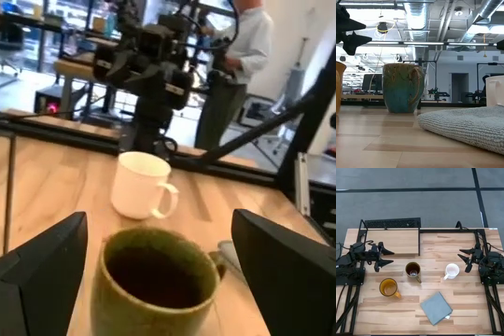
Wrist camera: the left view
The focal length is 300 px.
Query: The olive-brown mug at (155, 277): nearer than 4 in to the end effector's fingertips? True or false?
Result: False.
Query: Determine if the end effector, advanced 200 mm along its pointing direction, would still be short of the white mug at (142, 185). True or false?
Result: True.
